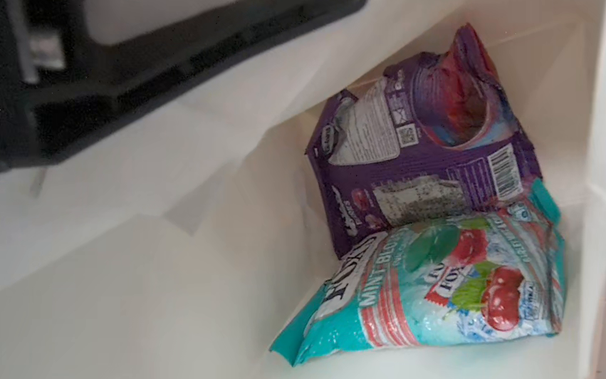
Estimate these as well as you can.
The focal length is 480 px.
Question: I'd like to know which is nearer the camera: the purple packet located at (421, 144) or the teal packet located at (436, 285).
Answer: teal packet

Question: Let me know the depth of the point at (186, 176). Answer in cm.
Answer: 13.7

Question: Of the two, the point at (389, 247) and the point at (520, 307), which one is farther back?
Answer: point at (389, 247)

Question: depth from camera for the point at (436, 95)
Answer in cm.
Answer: 27.2

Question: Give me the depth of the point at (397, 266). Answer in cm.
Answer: 26.3

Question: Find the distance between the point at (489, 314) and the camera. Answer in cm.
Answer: 21.8

